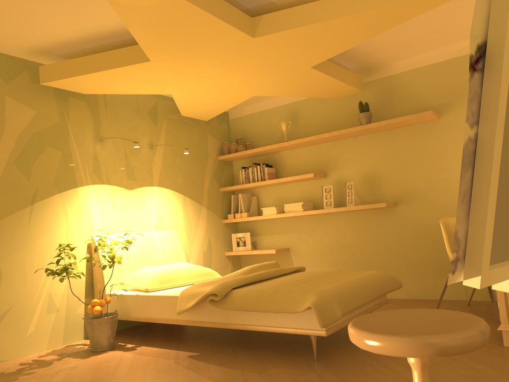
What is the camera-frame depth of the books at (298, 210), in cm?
502.8
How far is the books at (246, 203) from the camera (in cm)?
545.3
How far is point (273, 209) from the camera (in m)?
5.216
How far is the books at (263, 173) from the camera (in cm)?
529.9
